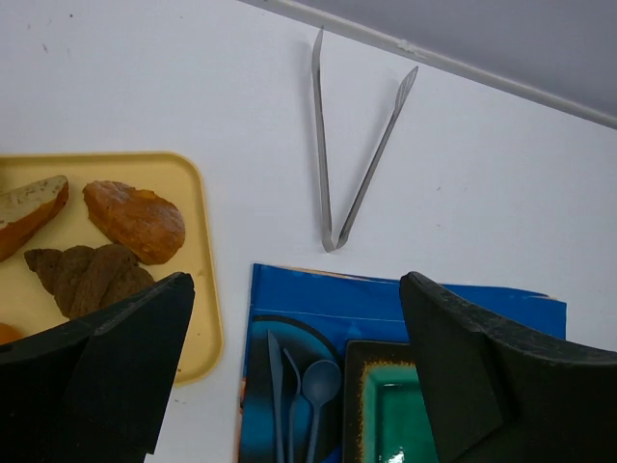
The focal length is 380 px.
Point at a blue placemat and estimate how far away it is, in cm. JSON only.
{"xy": [318, 299], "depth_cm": 39.0}
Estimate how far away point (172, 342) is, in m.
0.128
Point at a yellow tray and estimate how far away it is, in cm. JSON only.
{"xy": [189, 188], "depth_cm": 37.9}
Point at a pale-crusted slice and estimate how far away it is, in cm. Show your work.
Position in the image: (29, 212)
Edges: (7, 191), (41, 228)
Size in pixels = sqrt((41 - 7)^2 + (228 - 191)^2) = 50 px
True size: about 3.9 cm
Distance = focal length * true size / size in pixels = 380 * 3.9 / 50 = 29.6 cm
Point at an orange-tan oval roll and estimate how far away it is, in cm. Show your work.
Position in the image: (135, 220)
Edges: (88, 183), (178, 248)
Size in pixels = sqrt((178 - 88)^2 + (248 - 183)^2) = 111 px
True size: about 9.9 cm
Distance = focal length * true size / size in pixels = 380 * 9.9 / 111 = 33.9 cm
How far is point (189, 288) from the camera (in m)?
0.148
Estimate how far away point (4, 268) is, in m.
0.311
